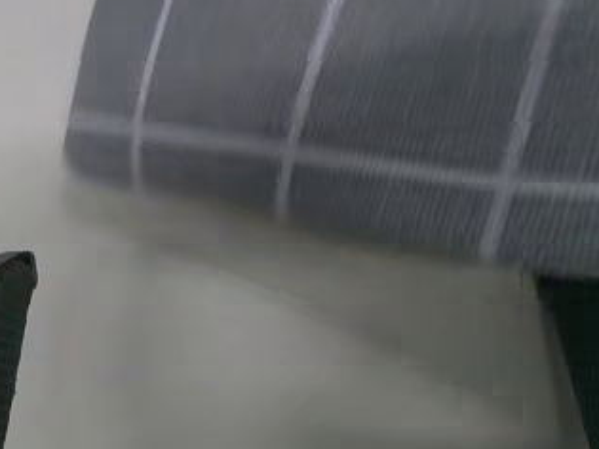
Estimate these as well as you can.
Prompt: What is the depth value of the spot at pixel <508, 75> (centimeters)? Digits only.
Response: 8.7

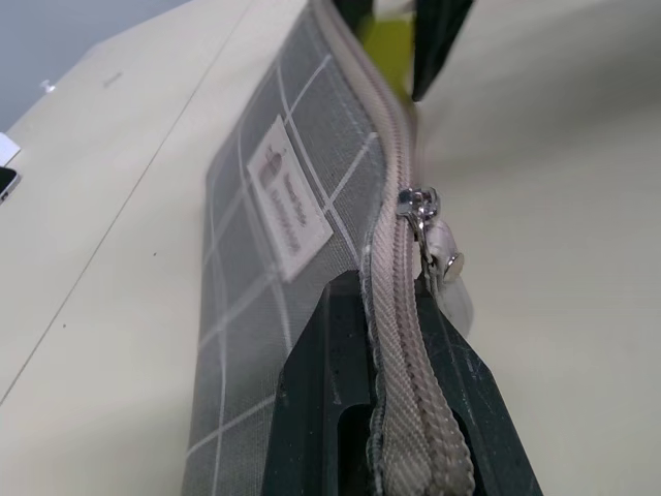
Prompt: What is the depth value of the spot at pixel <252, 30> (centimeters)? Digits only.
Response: 43.0

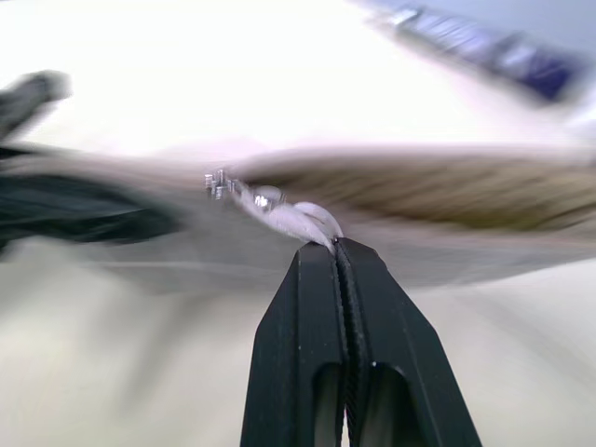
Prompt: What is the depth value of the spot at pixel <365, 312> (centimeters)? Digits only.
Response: 6.6

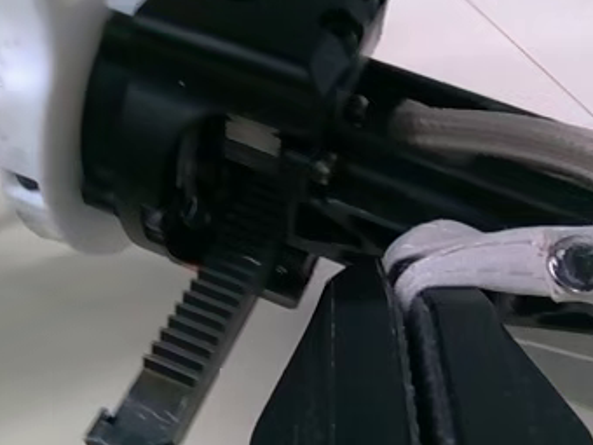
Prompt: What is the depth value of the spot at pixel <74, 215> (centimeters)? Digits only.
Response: 11.3

